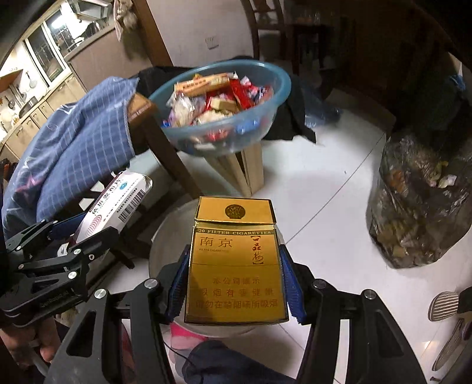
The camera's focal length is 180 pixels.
Query: Can you see whether the gold cigarette pack near (234, 260) or the bin near (165, 236) is farther from the camera?
Result: The bin.
Query: Is the breadth of the gold cigarette pack near (234, 260) smaller than 3 cm?
Result: No.
